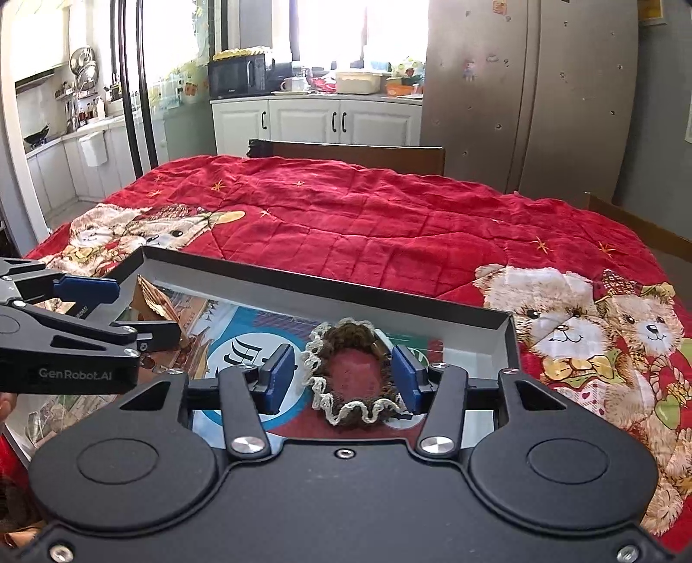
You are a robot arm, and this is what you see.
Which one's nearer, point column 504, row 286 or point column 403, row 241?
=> Point column 504, row 286 sits closer.
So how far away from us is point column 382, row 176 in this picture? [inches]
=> Estimated at 19.4in.
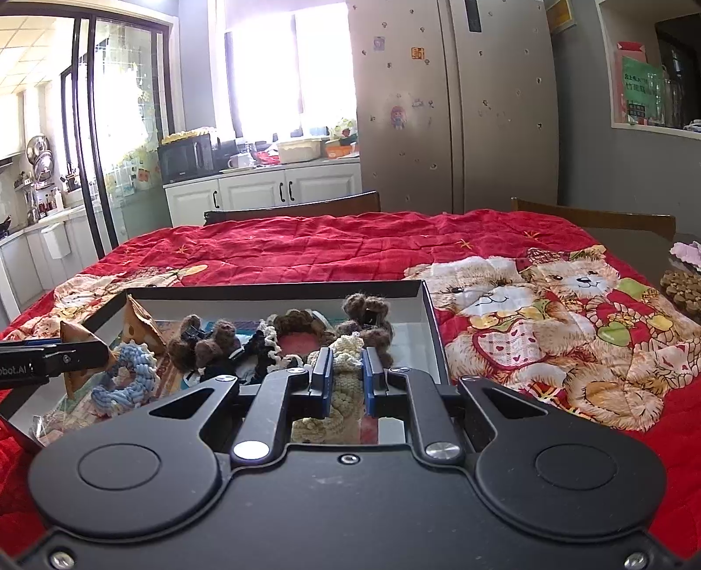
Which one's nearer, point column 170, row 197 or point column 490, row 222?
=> Point column 490, row 222 sits closer.
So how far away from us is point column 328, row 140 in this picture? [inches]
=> Estimated at 74.5in.
